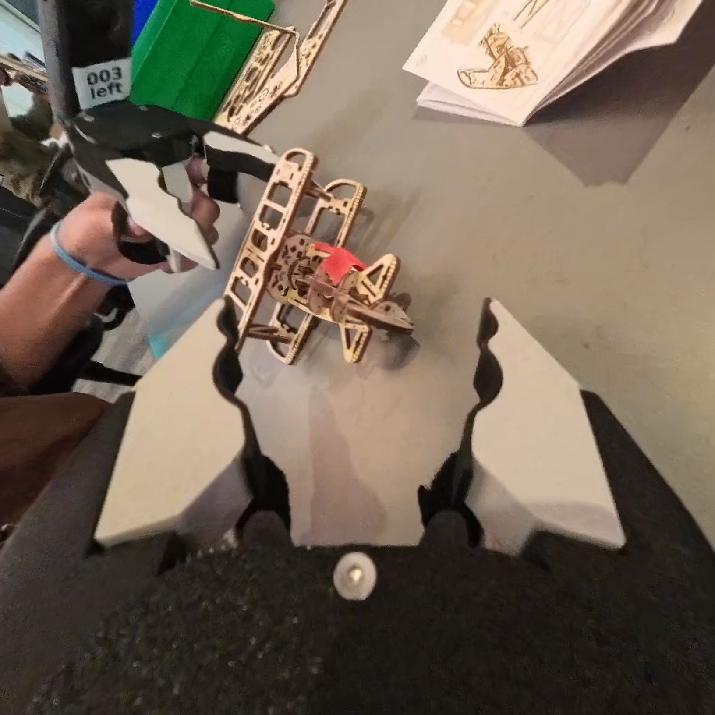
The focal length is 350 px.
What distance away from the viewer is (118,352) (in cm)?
233.0

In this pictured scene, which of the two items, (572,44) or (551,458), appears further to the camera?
(572,44)

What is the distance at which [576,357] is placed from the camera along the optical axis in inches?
5.52

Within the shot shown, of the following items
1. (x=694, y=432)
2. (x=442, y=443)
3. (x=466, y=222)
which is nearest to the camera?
(x=694, y=432)

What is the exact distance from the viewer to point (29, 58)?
304.1 centimetres

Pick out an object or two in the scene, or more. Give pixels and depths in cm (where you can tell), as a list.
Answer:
- wooden plane (305, 262): 19.8 cm
- parts sheet (287, 53)

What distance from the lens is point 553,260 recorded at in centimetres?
15.5

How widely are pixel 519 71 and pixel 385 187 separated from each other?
97 mm

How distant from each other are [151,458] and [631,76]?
0.24 metres

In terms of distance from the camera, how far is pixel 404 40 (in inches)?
10.68

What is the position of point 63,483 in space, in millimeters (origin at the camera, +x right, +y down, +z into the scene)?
(-55, 23, 69)

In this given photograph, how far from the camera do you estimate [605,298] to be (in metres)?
0.14

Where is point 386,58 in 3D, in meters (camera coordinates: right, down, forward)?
(0.025, -0.253, 0.280)

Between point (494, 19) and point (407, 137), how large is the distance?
77mm

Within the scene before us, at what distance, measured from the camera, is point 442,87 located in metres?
0.22

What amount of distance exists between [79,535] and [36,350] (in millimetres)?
418

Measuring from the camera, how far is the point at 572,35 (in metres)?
0.17

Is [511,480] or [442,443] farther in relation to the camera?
[442,443]
